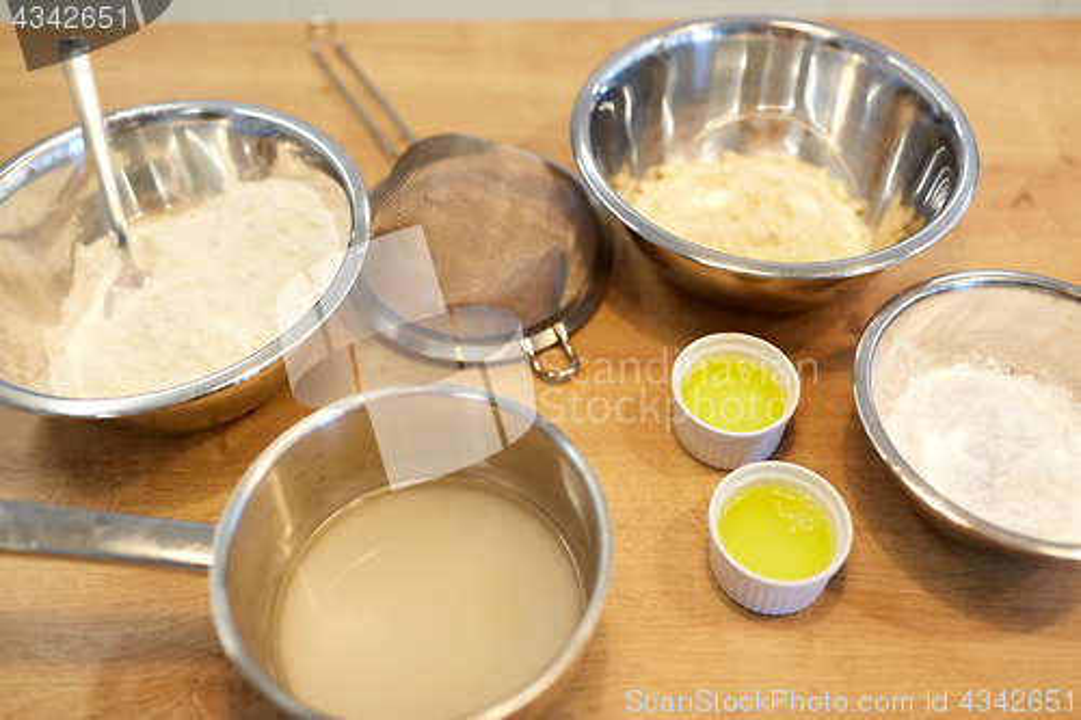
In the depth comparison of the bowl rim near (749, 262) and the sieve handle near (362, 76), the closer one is the bowl rim.
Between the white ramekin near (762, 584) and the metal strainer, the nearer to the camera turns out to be the white ramekin.
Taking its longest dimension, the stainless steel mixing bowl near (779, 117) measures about 8.9 in.
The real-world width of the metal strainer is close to 4.8 in.
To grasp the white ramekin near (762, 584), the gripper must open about 2.5 in.
